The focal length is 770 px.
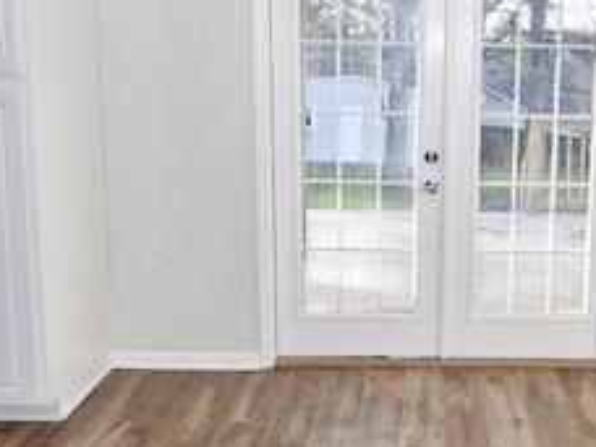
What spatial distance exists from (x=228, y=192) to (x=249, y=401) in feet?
3.23

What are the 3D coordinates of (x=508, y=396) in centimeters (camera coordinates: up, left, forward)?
(-81, -100, 353)

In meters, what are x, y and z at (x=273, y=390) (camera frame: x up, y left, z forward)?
(-0.78, 0.08, 3.75)

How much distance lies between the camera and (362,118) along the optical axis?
3.71 m

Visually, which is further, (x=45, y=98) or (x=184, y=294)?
(x=184, y=294)

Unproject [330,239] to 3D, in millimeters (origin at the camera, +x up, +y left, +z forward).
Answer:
(-73, -190, 3897)

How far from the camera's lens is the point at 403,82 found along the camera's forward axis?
364 cm

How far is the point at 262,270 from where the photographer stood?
3900 mm

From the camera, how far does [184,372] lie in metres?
4.02

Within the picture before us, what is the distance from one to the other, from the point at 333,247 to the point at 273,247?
30 centimetres

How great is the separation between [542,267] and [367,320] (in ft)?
3.05

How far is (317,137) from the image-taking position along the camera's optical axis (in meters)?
3.78

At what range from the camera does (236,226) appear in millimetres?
3872

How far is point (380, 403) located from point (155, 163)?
1560 mm

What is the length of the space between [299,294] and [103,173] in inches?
43.4

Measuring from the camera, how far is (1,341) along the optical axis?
3.47m

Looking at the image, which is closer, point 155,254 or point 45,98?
point 45,98

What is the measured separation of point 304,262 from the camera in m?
3.94

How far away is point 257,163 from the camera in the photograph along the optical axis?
3.78 meters

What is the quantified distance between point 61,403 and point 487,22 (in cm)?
255
